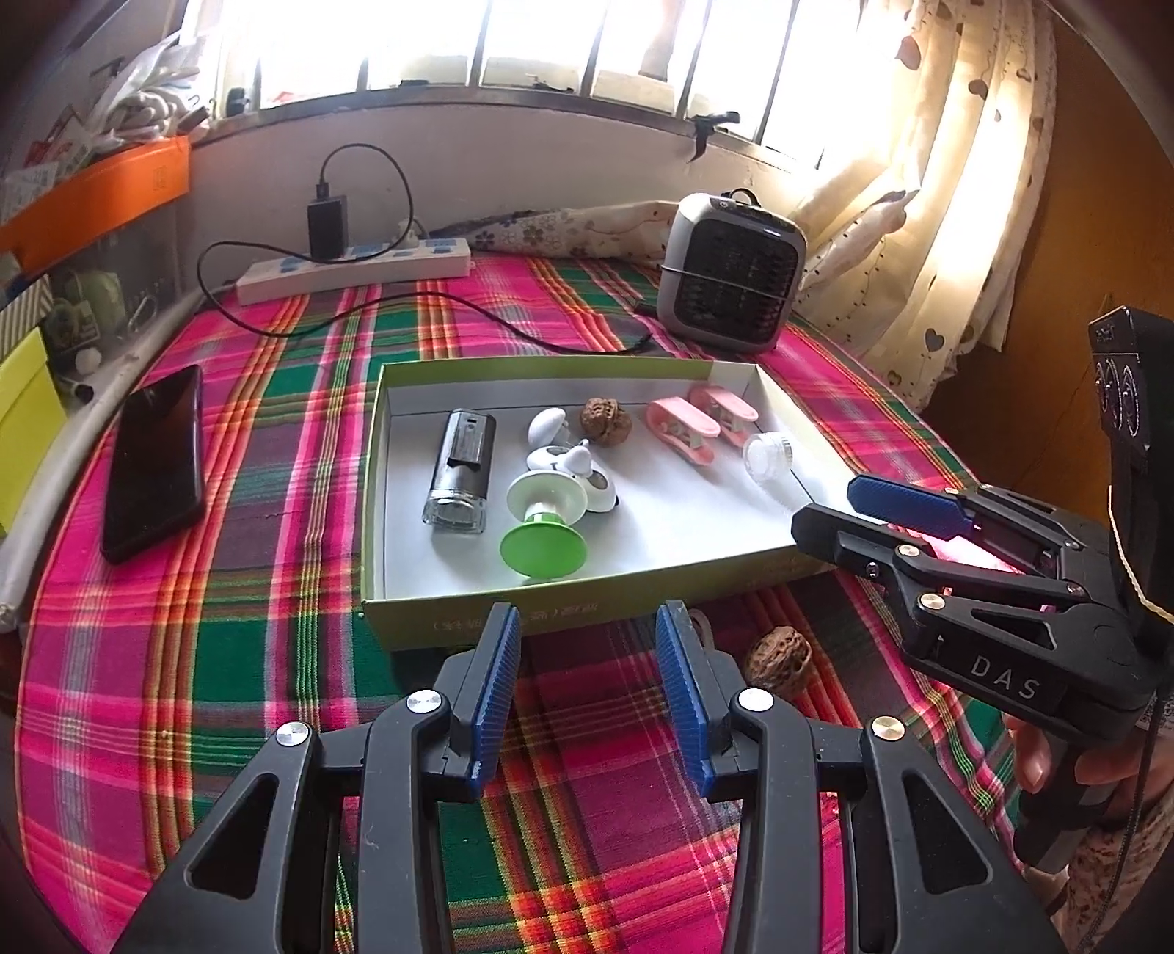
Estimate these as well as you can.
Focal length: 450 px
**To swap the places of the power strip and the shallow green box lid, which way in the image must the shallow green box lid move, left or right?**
Left.

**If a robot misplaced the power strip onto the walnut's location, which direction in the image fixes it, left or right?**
Left.

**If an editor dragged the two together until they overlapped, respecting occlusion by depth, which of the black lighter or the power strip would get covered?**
The power strip.

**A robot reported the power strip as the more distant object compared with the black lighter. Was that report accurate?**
Yes.

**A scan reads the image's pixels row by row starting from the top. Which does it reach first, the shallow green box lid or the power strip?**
The power strip.

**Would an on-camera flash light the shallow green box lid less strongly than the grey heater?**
No.

